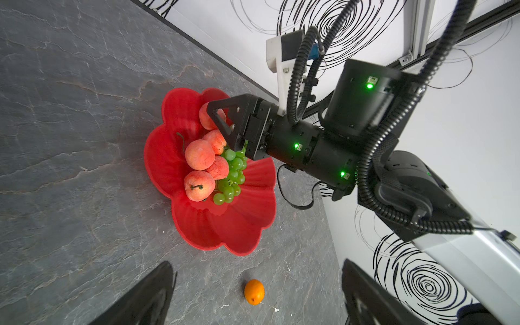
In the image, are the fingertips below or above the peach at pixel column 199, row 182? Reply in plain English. The fingertips appear below the peach at pixel column 199, row 182 in the image.
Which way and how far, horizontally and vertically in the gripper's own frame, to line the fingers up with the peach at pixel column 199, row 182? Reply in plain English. In gripper coordinates, pointing the fingers straight at the peach at pixel column 199, row 182 calls for a shift of 3.2 inches left and 1.8 inches down.
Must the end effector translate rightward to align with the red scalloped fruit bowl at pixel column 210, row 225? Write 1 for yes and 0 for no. 0
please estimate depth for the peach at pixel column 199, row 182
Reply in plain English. The z-distance from the camera to the peach at pixel column 199, row 182 is 9.9 inches.
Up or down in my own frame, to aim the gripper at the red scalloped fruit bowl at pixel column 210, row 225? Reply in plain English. For pointing at the red scalloped fruit bowl at pixel column 210, row 225, the required vertical shift in gripper coordinates is down.
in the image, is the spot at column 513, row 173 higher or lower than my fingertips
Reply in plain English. In the image, the spot at column 513, row 173 appears higher than the fingertips.
